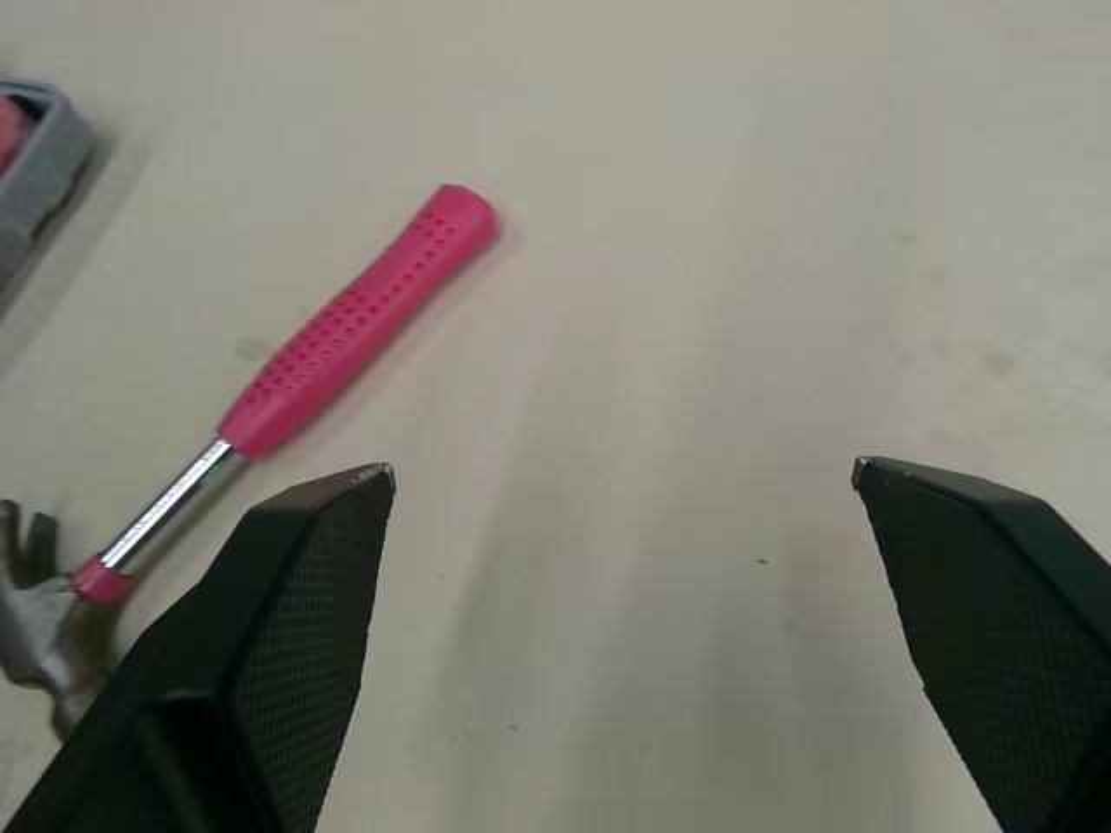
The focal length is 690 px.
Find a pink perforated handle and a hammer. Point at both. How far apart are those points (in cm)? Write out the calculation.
Pink perforated handle: at (453, 226), depth ≈ 20.1 cm
Hammer: at (56, 616), depth ≈ 17.1 cm
Gap across the image ≈ 14.3 cm
Depth gap = 20.1 - 17.1 = 3.0 cm
Straight-line distance = √(gap across the image² + depth gap²) = √(14.3² + 3.0²) = 14.6 cm
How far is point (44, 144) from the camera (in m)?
0.240
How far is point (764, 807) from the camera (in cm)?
12.3
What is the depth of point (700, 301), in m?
0.185
